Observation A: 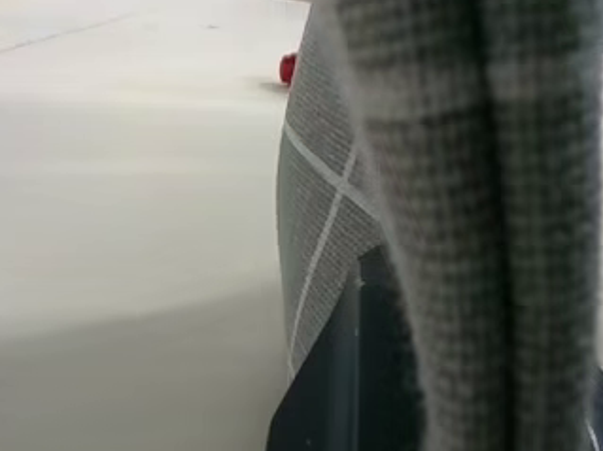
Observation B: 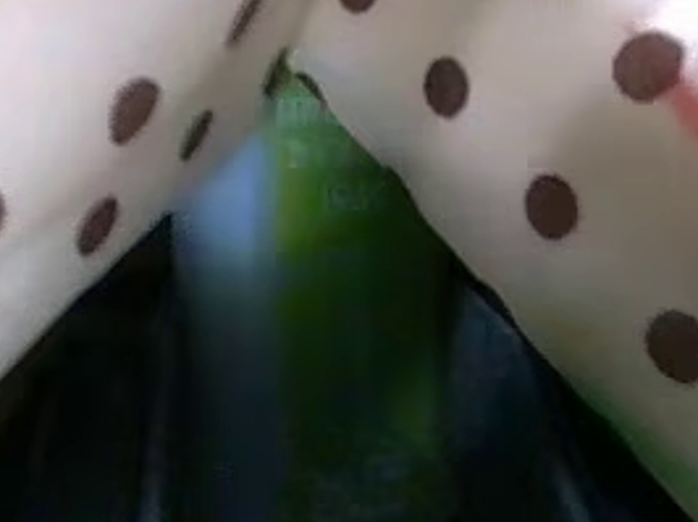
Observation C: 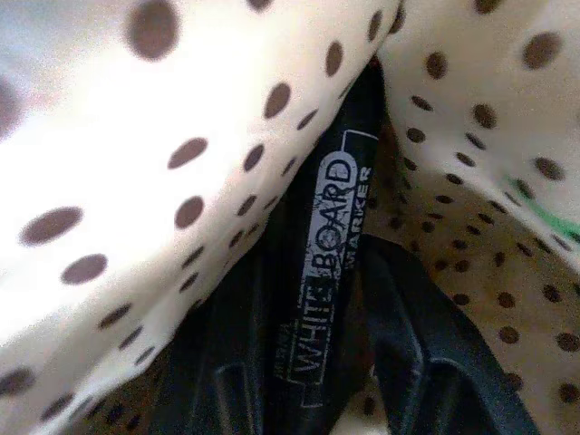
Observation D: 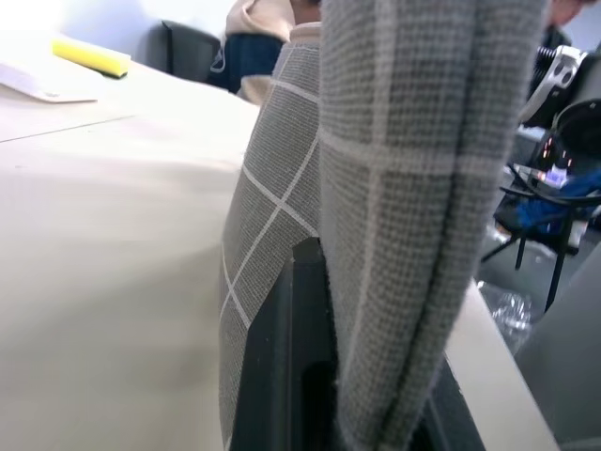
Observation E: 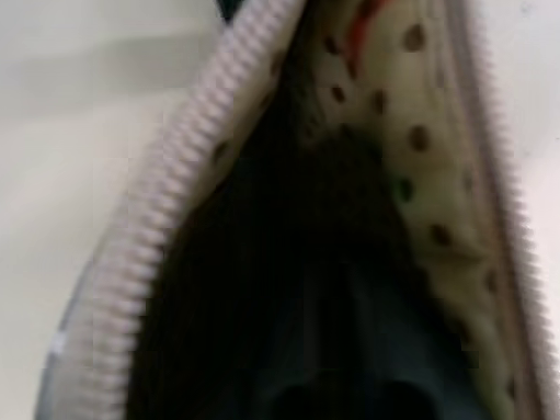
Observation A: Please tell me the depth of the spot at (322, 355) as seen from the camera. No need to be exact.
7cm, roughly.
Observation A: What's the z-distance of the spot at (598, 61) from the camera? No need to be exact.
About 6cm from the camera.
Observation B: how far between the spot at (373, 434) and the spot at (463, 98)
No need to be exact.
approx 3cm
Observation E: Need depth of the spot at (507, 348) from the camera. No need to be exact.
Somewhere near 6cm.
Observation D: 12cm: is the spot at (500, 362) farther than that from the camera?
Yes
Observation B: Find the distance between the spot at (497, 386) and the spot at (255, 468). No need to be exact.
Roughly 2cm.
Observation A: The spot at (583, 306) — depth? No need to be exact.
It's roughly 6cm from the lens.
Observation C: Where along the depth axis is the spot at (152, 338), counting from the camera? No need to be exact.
That's 7cm.
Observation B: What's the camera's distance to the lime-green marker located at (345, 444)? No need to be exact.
Its depth is about 9cm.
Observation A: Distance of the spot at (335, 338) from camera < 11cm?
Yes
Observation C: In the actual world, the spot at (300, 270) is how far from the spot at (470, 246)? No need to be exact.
They're about 5cm apart.
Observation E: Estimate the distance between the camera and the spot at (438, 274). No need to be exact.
Roughly 7cm.
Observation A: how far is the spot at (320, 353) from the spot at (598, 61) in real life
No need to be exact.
Around 4cm.
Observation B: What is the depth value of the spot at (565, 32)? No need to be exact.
Close to 7cm.
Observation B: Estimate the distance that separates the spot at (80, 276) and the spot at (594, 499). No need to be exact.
Just about 4cm.
